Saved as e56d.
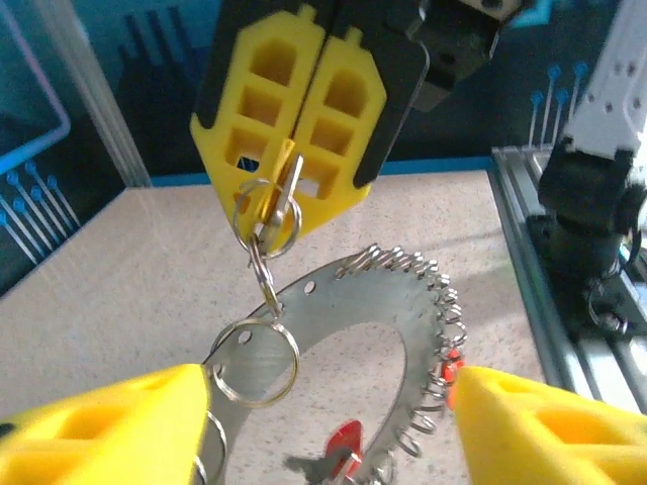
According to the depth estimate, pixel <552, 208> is 384 millimetres from the camera.
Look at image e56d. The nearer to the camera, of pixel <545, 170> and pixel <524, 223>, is pixel <545, 170>.
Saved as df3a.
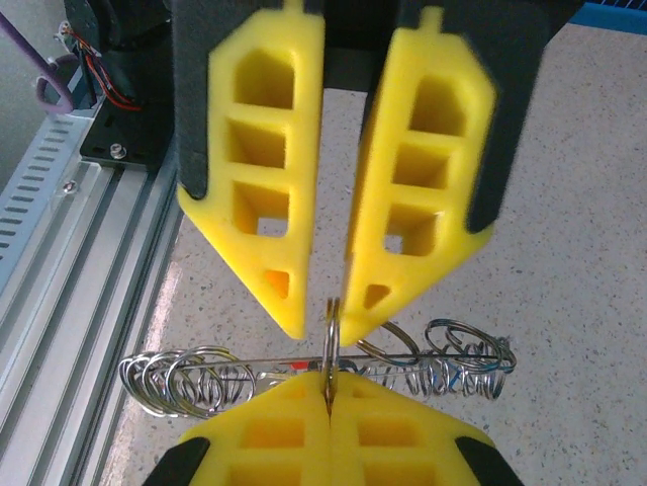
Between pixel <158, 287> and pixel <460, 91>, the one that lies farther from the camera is pixel <158, 287>.
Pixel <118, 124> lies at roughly 365 millimetres from the camera.
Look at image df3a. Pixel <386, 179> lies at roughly 73 millimetres from the camera.
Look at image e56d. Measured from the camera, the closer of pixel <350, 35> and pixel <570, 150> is pixel <350, 35>.
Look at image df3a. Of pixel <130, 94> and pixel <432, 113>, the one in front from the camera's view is pixel <432, 113>.
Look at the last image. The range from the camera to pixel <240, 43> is 68 millimetres.
